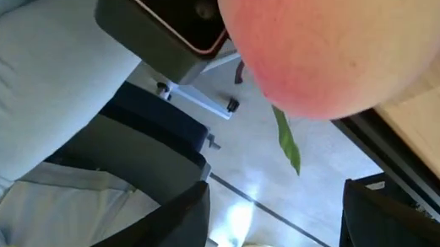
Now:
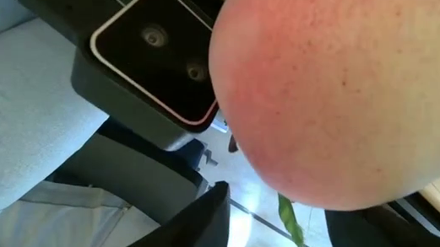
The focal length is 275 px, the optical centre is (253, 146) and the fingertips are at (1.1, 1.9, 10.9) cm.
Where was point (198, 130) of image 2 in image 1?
[207, 58]
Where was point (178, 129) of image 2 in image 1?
[190, 57]
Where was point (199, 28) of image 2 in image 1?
out of view
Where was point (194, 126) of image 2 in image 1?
[204, 54]
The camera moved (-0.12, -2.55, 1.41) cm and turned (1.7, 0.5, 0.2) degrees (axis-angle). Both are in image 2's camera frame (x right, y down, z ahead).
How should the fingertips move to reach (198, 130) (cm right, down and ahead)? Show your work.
Match in image 1: (207, 58)
Lens distortion: small
Without the rotation = (207, 58) rotated by (-1.7, -0.5, -0.2) degrees = (205, 67)
Shift in y = 67 − 130 = -63 px
Pixels from centre = 67 − 146 = -79 px
Depth = (focal length × move down − pixels from centre × move ahead) / shift = (275 × (-2.55) − (-79) × 1.41) / (-63) = (-701.25 − (-111.39)) / (-63) = -589.86 / (-63) = 9.4 cm
Right of the camera = (x − centre x) × depth / focal length = (198 − 253) × 9.4 / 275 = -1.9 cm
Down from the camera = (y − centre y) × depth / focal length = (130 − 146) × 9.4 / 275 = -0.5 cm
From the fingertips = (right, down, depth) − fingertips = (-1.9, -0.5, 9.4) − (1.1, 1.9, 10.9) = (-3.0, -2.4, -1.5) cm
Between the fingers? no
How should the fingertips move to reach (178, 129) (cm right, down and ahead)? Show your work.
Match in image 1: (190, 57)
Lens distortion: small
Without the rotation = (190, 57) rotated by (-1.7, -0.5, -0.2) degrees = (188, 66)
Shift in y = 66 − 129 = -63 px
Pixels from centre = 66 − 146 = -80 px
Depth = (focal length × move down − pixels from centre × move ahead) / shift = (275 × (-2.55) − (-80) × 1.41) / (-63) = (-701.25 − (-112.8)) / (-63) = -588.45 / (-63) = 9.3 cm
Right of the camera = (x − centre x) × depth / focal length = (178 − 253) × 9.3 / 275 = -2.5 cm
Down from the camera = (y − centre y) × depth / focal length = (129 − 146) × 9.3 / 275 = -0.6 cm
From the fingertips = (right, down, depth) − fingertips = (-2.5, -0.6, 9.3) − (1.1, 1.9, 10.9) = (-3.6, -2.5, -1.6) cm
Between the fingers? no
